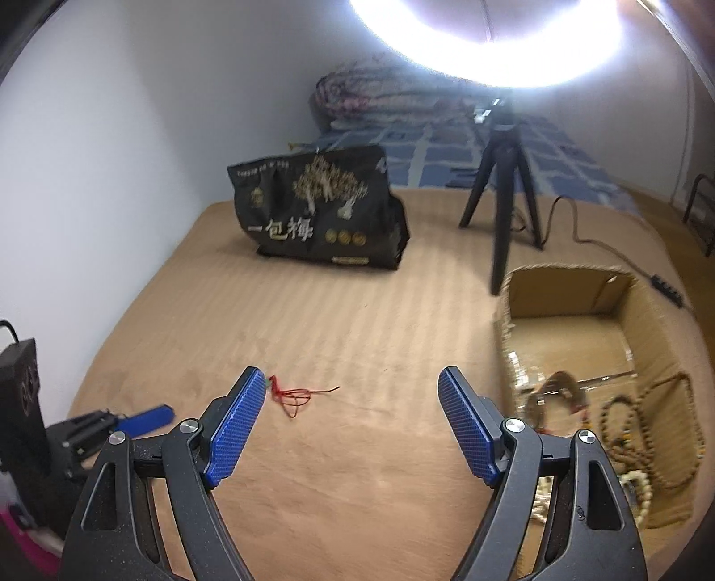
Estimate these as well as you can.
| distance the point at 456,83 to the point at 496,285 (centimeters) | 85.6 |
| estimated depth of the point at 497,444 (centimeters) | 6.4 |
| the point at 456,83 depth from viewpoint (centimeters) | 68.5 |
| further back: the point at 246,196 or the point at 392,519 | point at 246,196 |
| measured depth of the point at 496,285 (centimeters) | 27.5 |
